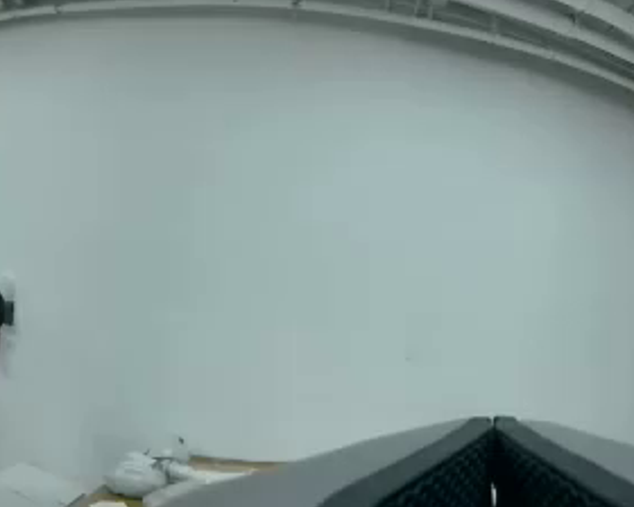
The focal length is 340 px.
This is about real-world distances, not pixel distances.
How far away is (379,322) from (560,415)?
899 mm

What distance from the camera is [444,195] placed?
136.2cm

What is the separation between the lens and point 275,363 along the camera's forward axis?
130.7 centimetres

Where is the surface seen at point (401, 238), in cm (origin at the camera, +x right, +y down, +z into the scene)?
(32.7, -5.9, 134.2)

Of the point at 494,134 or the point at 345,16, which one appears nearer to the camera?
the point at 494,134

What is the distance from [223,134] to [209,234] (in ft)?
1.382

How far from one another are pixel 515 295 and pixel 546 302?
16.2 cm

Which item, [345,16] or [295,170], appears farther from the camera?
[345,16]

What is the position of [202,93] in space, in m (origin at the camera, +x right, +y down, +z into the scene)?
(-0.543, -0.685, 1.560)

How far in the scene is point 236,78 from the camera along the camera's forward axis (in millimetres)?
1561

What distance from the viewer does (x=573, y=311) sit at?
1195 mm

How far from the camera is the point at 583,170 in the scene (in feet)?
4.344

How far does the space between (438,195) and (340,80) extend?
2.296 ft

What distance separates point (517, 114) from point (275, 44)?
123.0 cm

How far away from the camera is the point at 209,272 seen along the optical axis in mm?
1398

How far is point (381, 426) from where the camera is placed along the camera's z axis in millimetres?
1216

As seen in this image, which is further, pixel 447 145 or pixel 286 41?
pixel 286 41

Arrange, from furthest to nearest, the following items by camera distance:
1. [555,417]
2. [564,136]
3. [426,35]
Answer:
1. [426,35]
2. [564,136]
3. [555,417]

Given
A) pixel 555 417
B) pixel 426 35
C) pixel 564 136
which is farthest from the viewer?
pixel 426 35

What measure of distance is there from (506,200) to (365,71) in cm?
89.4

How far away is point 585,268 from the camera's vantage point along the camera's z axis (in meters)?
1.227

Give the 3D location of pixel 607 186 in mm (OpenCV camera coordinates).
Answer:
(1444, -373, 1291)

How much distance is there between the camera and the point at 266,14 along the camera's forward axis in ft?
5.367
